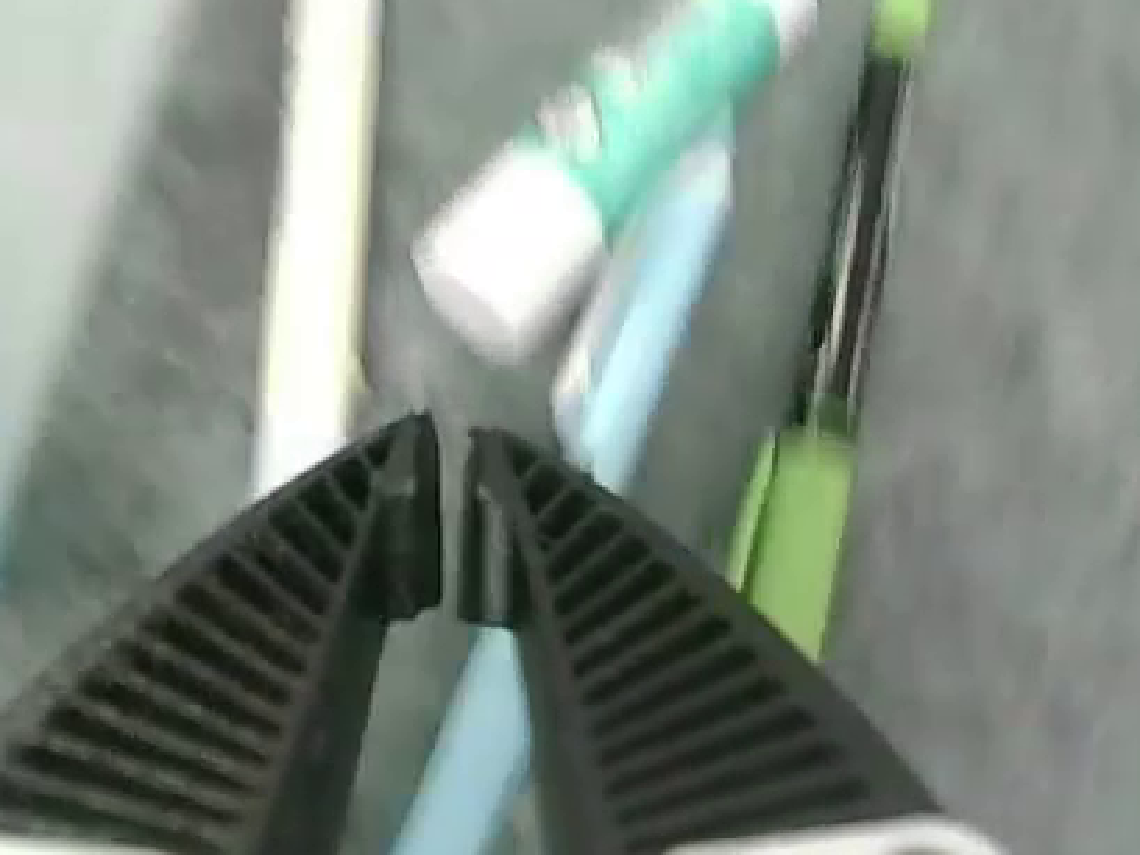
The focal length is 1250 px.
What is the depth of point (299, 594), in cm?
10.7
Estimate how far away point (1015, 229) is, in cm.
22.8
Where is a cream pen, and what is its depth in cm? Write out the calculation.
Pixel: (319, 190)
Endpoints: (273, 210), (368, 216)
Size in the image = sqrt((368 - 273)^2 + (216 - 210)^2) = 95 px
Actual size ≈ 1.4 cm
Depth = focal length * actual size / size in the image = 1250 * 1.4 / 95 = 18.4 cm
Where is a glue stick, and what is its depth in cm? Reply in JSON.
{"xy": [628, 118], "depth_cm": 18.8}
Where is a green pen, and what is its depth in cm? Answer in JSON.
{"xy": [859, 207], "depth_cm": 21.4}
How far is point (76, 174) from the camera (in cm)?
17.6
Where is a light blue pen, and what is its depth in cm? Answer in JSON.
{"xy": [639, 321], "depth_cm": 19.4}
